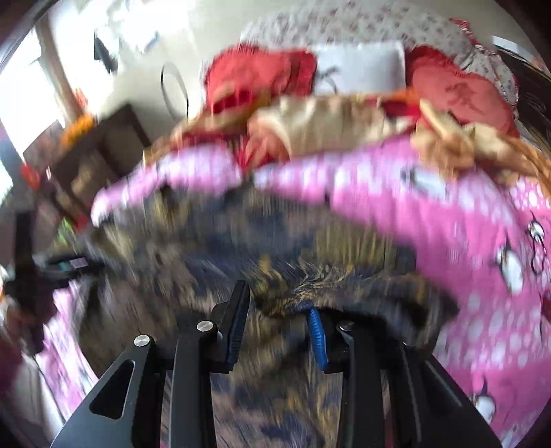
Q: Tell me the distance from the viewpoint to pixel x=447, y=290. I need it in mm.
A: 114 millimetres
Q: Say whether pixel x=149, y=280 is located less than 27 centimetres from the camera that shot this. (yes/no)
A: yes
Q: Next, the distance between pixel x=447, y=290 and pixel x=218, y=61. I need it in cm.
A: 91.0 centimetres
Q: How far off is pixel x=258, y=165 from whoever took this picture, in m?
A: 0.241 metres
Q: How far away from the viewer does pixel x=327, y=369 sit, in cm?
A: 6.3 centimetres
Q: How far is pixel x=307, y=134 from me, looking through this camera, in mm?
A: 215 millimetres
